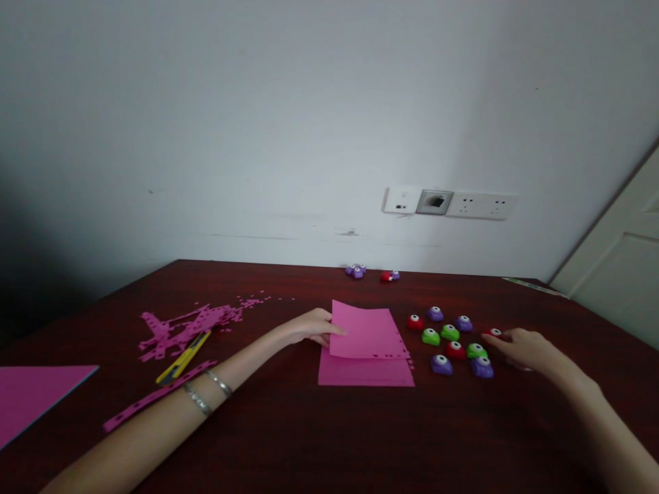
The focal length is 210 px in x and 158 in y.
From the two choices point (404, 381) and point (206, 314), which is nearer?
point (404, 381)

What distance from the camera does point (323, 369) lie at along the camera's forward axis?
14.03 inches

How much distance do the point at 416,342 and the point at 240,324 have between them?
0.367 m

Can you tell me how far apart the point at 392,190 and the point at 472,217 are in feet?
0.830

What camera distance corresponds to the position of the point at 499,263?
630 millimetres

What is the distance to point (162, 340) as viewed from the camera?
1.383 feet

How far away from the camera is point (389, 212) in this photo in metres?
0.582

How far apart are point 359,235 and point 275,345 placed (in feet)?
1.398

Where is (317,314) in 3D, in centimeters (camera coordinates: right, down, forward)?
(-2.0, 16.9, 41.3)

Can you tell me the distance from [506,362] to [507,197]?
0.495m

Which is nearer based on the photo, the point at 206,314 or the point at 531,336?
the point at 531,336

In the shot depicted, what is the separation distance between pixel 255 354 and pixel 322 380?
12.2 cm

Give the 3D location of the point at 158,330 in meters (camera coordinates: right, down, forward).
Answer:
(-0.338, 0.218, 0.452)

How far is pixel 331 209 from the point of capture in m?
0.617

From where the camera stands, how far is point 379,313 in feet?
1.558

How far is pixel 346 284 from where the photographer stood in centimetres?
62.9

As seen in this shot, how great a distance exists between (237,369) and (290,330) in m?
0.089

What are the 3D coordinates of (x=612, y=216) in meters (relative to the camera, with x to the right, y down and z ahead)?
(0.742, -0.105, 0.502)

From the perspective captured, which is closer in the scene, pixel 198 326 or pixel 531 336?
pixel 531 336

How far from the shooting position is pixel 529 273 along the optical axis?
25.29 inches

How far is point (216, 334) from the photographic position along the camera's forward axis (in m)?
0.442
